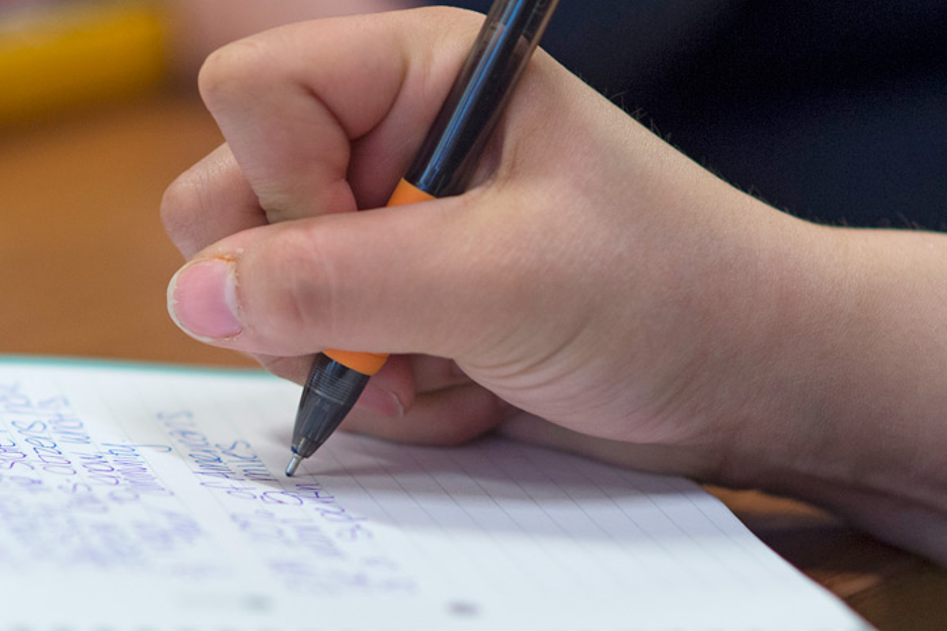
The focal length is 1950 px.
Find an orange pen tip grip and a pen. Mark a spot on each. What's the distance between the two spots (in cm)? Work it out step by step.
Orange pen tip grip: at (365, 356), depth ≈ 35.2 cm
Pen: at (505, 29), depth ≈ 33.8 cm
Offset in the image plane ≈ 6.3 cm
Depth offset = 35.2 - 33.8 = 1.4 cm
Straight-line distance = √(offset in the image plane² + depth offset²) = √(6.3² + 1.4²) = 6.5 cm
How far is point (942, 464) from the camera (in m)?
0.366
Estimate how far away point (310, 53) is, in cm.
34.0
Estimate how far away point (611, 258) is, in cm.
33.2
